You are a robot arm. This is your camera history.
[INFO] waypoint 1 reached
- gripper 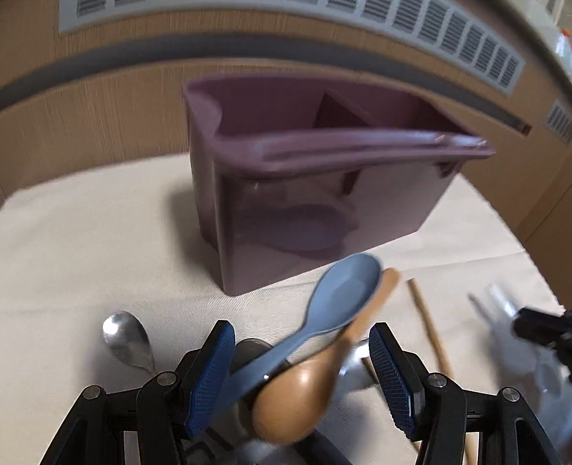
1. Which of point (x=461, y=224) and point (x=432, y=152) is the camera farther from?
Point (x=461, y=224).
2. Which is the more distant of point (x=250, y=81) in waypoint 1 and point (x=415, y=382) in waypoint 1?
Point (x=250, y=81) in waypoint 1.
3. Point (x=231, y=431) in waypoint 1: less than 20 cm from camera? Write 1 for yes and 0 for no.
1
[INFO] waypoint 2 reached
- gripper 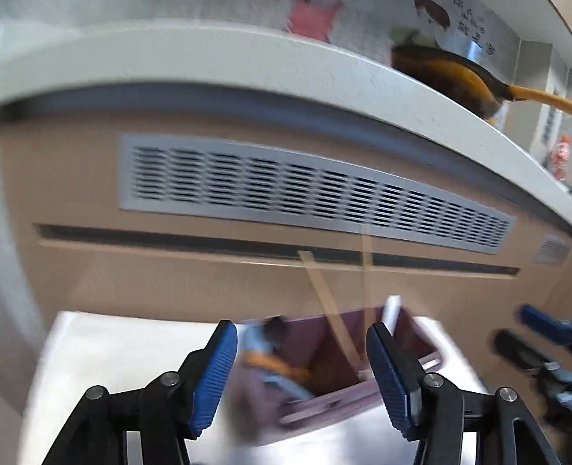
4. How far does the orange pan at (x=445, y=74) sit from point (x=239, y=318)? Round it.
58 cm.
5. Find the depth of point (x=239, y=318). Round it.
35 cm.
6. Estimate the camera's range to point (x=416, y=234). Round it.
33 cm.
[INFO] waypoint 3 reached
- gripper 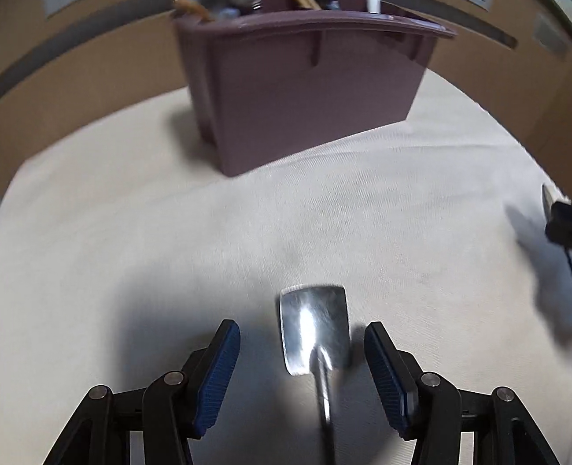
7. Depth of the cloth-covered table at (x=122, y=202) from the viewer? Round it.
17 cm.
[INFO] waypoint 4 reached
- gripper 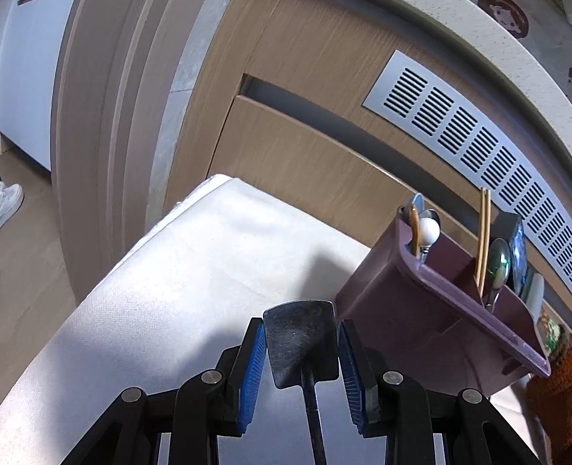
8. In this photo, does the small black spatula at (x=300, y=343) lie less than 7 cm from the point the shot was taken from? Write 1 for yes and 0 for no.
0
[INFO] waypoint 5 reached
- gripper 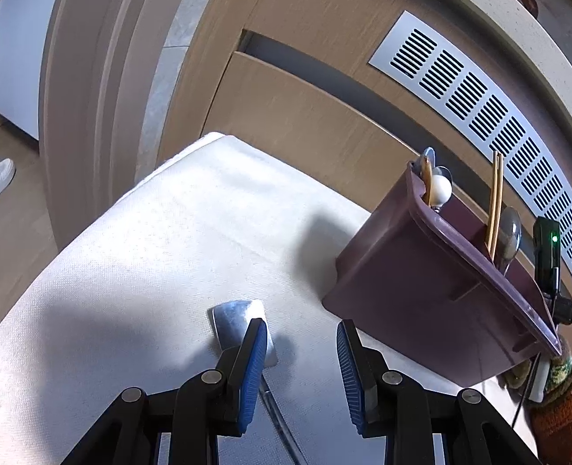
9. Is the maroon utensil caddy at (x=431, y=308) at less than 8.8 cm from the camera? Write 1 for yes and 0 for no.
0
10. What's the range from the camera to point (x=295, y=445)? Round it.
11 cm.
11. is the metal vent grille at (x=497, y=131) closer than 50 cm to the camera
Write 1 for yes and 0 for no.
1
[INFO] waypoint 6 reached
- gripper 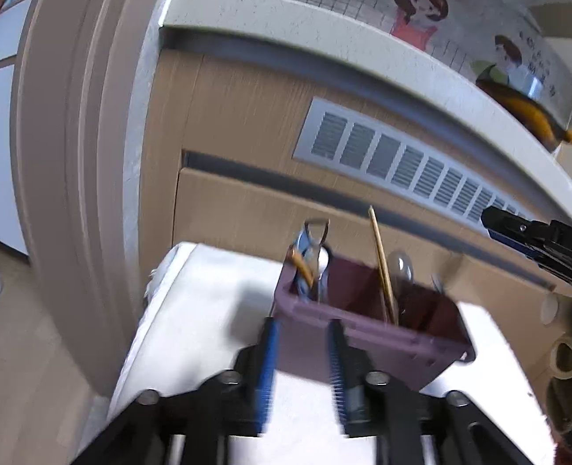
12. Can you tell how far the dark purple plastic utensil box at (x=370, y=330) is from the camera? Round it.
18 cm.
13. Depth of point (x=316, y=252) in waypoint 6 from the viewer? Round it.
23 cm.
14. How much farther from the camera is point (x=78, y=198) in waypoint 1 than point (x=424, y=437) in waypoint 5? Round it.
14 cm.
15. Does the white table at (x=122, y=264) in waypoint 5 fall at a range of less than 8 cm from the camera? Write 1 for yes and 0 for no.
0
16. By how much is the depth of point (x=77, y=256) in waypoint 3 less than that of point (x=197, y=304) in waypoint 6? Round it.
13 cm.
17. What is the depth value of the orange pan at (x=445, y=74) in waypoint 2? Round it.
41 cm.
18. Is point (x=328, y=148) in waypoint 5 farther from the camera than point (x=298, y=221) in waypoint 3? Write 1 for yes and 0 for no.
1
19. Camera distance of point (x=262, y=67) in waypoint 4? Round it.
27 cm.
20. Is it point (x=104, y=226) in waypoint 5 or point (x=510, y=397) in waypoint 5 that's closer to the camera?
Point (x=104, y=226) in waypoint 5.
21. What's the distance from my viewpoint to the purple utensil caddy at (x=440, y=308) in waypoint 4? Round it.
13 cm.
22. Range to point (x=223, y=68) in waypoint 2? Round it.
18 cm.
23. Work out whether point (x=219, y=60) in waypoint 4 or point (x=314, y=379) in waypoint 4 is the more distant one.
Point (x=219, y=60) in waypoint 4.
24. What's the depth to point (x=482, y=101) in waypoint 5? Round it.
22 cm.
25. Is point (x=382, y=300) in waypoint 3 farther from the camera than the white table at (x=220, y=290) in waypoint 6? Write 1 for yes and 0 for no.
0
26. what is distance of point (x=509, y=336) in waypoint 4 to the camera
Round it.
12 cm.
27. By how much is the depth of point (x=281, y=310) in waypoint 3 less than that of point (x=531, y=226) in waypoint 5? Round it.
15 cm.
